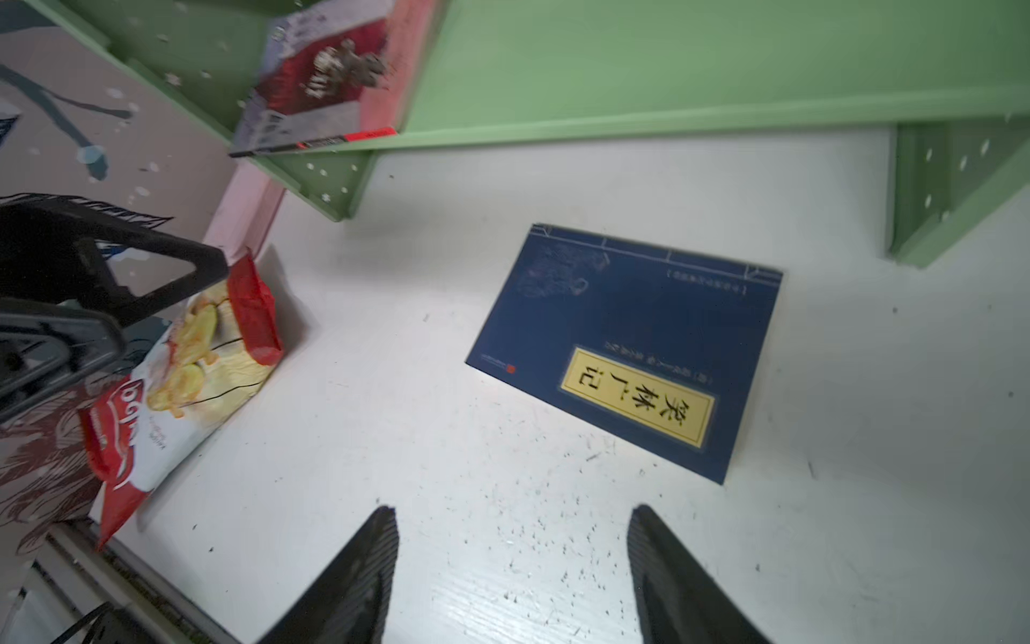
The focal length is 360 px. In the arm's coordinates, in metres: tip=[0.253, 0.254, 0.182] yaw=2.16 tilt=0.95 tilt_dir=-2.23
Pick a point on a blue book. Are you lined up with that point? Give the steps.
Blue book: pixel (624, 329)
Going straight down, the gripper lands at: (619, 505)
Error right in the picture ≈ 0.017 m
Error up in the picture ≈ 0.106 m
Picture right, in the arm's axes = (cos(yaw), sin(yaw)) = (cos(2.16), sin(2.16)) = (-0.556, 0.831)
Picture up, in the arm's axes = (-sin(yaw), cos(yaw)) = (-0.831, -0.556)
Move = error right · picture right + error up · picture up = 0.017 · (-0.556, 0.831) + 0.106 · (-0.831, -0.556) = (-0.098, -0.045) m
New position = tip + move = (0.253, 0.254) + (-0.098, -0.045) = (0.155, 0.209) m
Distance to move = √((-0.098)² + (-0.045)²) = 0.108 m
Lined up (within 0.02 m)? 0.108 ≥ 0.02, so no
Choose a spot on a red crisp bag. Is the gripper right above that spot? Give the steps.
Red crisp bag: pixel (212, 358)
Going straight down, the gripper lands at: (619, 505)
Error right in the picture ≈ -0.380 m
Error up in the picture ≈ 0.121 m
Picture right, in the arm's axes = (cos(yaw), sin(yaw)) = (cos(2.16), sin(2.16)) = (-0.556, 0.831)
Picture up, in the arm's axes = (-sin(yaw), cos(yaw)) = (-0.831, -0.556)
Move = error right · picture right + error up · picture up = -0.380 · (-0.556, 0.831) + 0.121 · (-0.831, -0.556) = (0.111, -0.383) m
New position = tip + move = (0.253, 0.254) + (0.111, -0.383) = (0.364, -0.129) m
Distance to move = √(0.111² + (-0.383)²) = 0.399 m
Lined up (within 0.02 m)? 0.399 ≥ 0.02, so no
